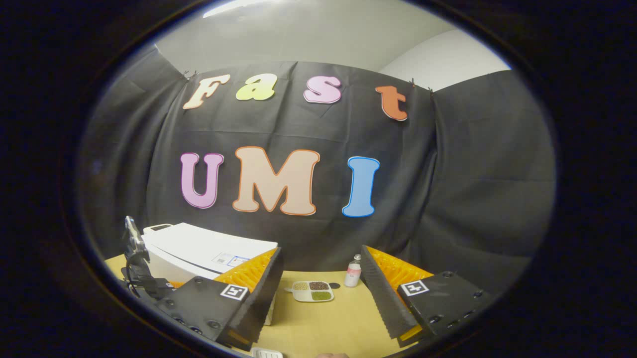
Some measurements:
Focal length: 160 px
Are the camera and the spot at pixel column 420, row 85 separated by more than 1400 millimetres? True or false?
false
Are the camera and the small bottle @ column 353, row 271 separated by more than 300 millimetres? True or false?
true
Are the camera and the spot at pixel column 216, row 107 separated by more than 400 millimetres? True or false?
true
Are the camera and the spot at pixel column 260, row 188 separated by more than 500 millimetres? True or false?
true
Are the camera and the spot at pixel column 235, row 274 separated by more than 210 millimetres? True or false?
false
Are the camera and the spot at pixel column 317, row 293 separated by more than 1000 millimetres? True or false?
false
